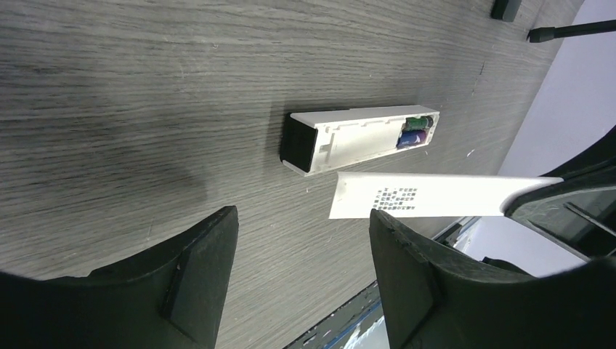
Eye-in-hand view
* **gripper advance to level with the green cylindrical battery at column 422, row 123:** 10 centimeters.
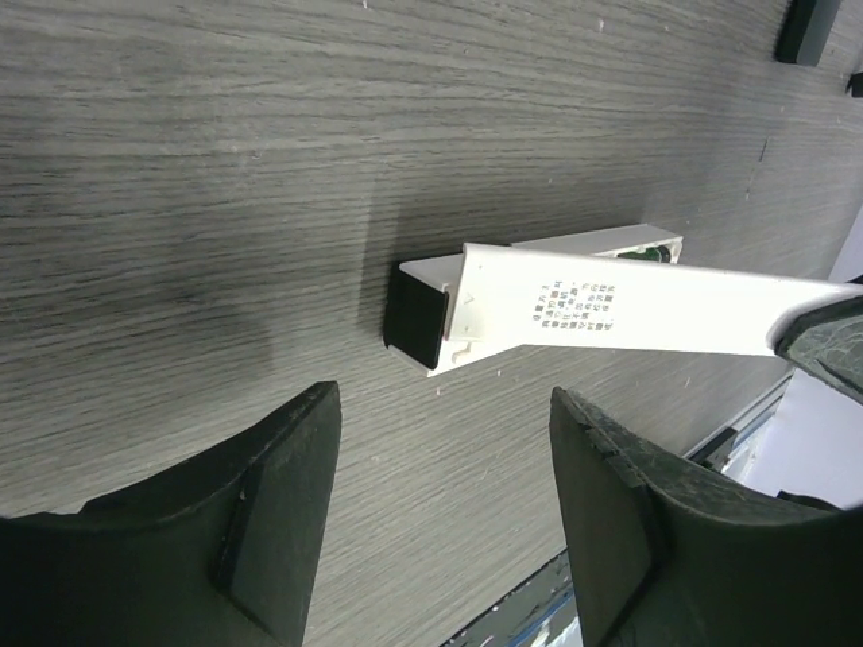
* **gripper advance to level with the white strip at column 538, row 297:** 3 centimeters.
